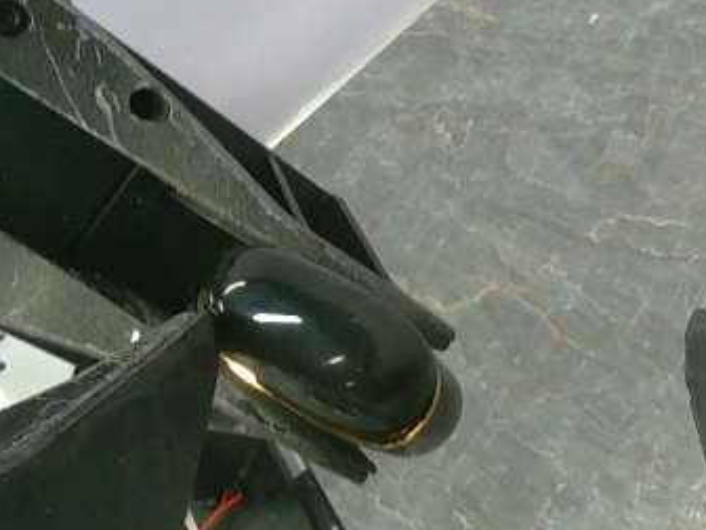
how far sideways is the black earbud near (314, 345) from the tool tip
Left: 1 inch.
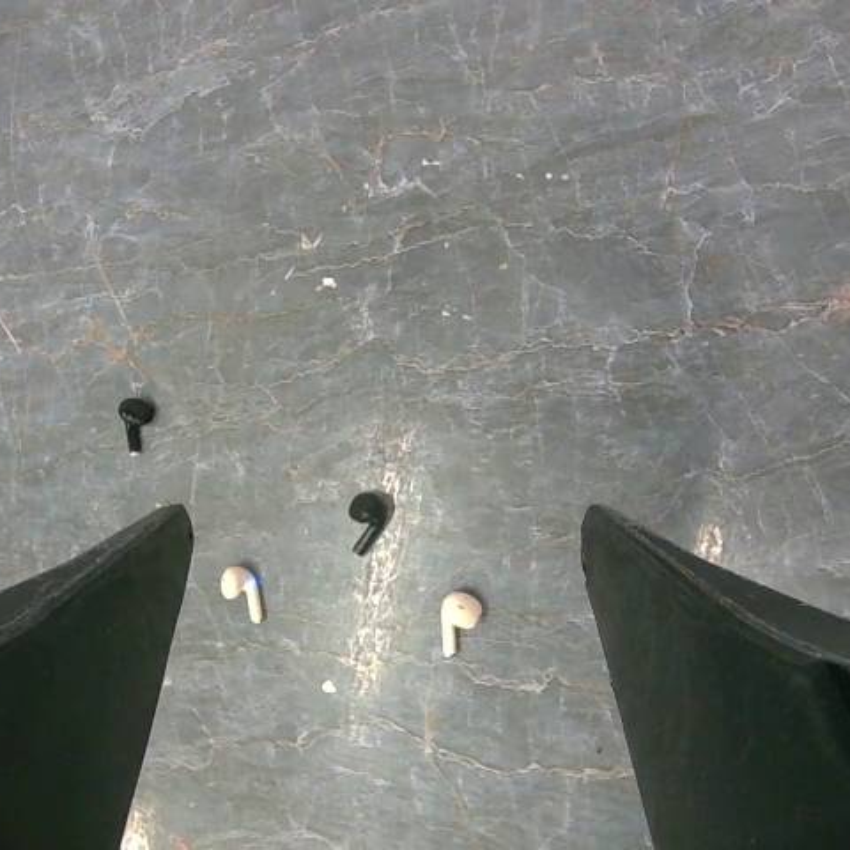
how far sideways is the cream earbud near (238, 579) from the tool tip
Left: 3 inches.
